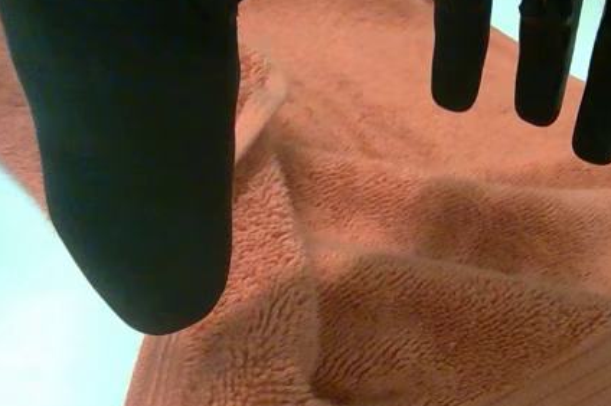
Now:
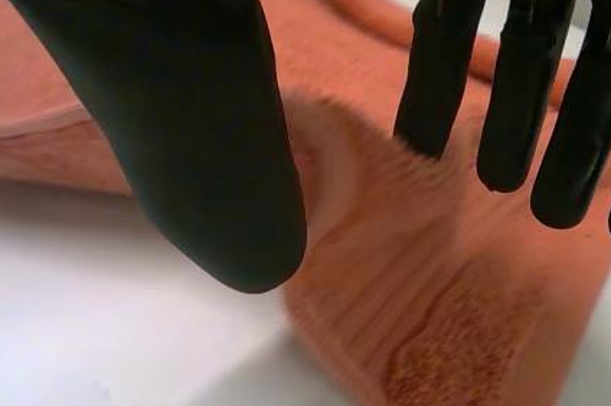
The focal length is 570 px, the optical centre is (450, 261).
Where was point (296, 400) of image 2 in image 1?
out of view
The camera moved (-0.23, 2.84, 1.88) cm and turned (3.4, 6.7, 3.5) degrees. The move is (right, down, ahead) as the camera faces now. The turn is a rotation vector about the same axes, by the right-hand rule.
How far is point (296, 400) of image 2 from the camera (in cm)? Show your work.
Same point in image 1: out of view, so can't triangulate
Depth ≈ 13.6 cm
